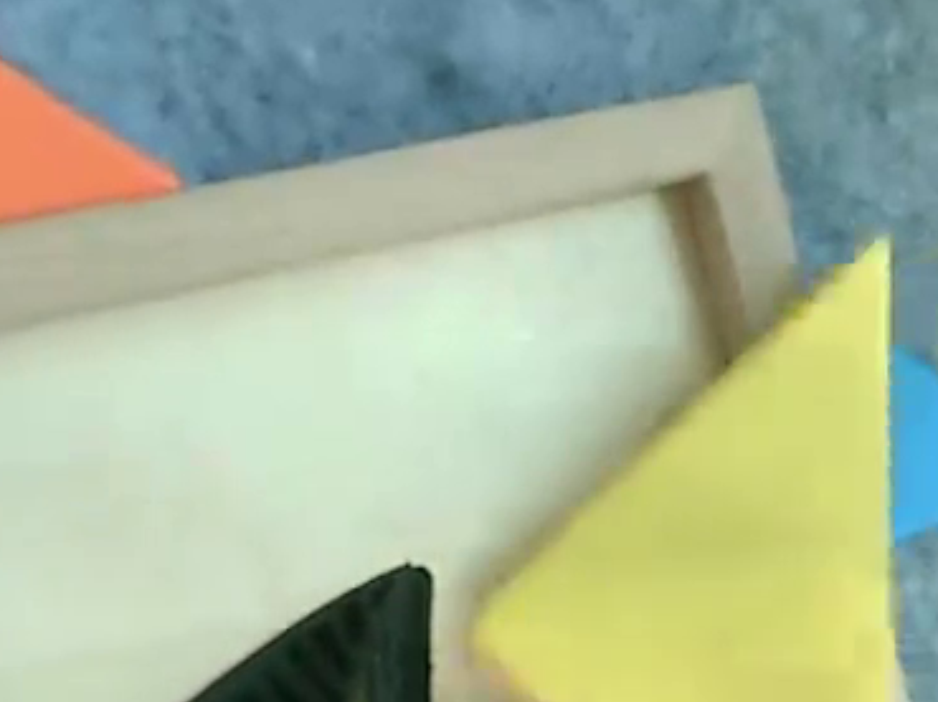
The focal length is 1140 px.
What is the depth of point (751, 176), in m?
0.142
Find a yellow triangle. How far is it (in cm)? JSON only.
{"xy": [744, 541], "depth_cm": 13.4}
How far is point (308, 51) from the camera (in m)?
0.133
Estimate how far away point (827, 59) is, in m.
0.153
